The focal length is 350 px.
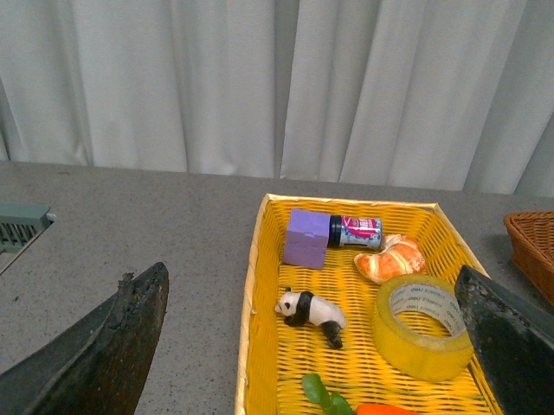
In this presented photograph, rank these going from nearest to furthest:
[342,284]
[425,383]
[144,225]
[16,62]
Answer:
[425,383] < [342,284] < [144,225] < [16,62]

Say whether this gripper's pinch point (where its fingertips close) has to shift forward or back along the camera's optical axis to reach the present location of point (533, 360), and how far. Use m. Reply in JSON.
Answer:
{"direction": "back", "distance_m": 0.029}

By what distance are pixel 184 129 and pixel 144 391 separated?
1.633 feet

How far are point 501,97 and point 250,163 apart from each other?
49.7 cm

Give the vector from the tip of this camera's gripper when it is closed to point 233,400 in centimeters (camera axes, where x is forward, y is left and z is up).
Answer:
(24.1, 5.4, -17.0)

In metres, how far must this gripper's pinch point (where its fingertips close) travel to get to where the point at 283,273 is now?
0.39

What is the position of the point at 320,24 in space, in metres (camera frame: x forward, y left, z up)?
(0.556, -0.071, 0.305)

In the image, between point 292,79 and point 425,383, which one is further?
point 292,79

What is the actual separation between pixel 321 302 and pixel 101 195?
0.47 metres

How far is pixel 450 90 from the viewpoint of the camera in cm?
62.2

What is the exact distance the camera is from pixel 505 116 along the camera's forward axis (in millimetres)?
663

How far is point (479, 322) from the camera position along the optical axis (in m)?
0.09

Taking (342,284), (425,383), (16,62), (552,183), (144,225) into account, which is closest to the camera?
(425,383)

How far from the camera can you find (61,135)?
702mm

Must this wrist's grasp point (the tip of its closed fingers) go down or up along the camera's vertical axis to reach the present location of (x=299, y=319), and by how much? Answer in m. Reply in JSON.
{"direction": "down", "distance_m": 0.104}

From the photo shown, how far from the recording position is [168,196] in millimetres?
651

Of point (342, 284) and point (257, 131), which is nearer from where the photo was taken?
point (342, 284)

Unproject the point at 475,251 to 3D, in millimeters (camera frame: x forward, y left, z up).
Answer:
(563, -327, -63)

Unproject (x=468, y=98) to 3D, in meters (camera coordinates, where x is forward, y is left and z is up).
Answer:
(0.628, -0.352, 0.209)

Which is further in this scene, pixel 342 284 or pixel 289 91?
pixel 289 91

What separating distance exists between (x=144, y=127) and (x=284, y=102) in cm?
28.0

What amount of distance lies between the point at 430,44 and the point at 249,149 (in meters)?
0.37

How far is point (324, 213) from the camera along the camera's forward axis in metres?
0.51

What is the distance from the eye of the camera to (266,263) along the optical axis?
45.4 cm

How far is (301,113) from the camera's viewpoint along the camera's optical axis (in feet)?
2.08

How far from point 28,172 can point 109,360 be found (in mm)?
793

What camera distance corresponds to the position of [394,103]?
0.62 metres
